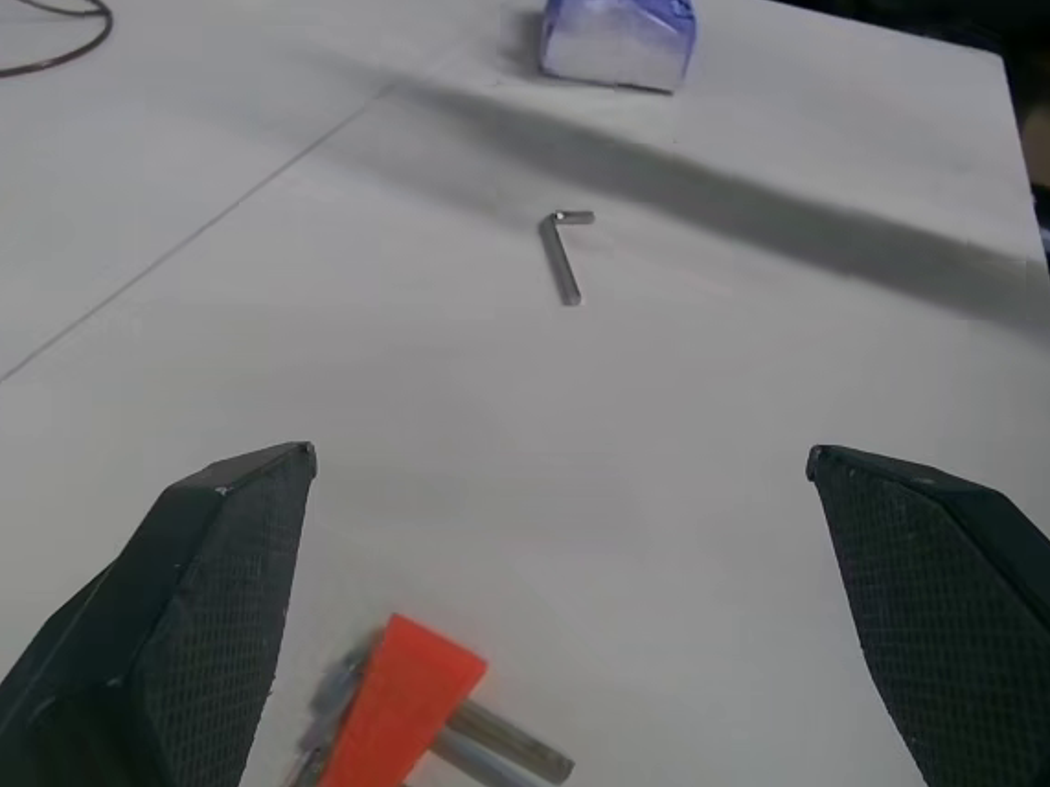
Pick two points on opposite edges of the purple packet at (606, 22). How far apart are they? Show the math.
True size ≈ 9.6 cm
Opposite edges: (545, 14), (695, 34)
Size in pixels = sqrt((695 - 545)^2 + (34 - 14)^2) = 151 px
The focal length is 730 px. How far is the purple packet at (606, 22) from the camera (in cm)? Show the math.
Distance from the camera = focal length * true size / size in pixels = 730 * 9.6 / 151 = 46.4 cm
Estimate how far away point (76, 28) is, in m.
0.437
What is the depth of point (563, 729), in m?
0.190
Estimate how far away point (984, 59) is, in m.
0.622
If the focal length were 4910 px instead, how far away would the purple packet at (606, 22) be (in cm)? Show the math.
Distance from the camera = focal length * true size / size in pixels = 4910 * 9.6 / 151 = 312.2 cm
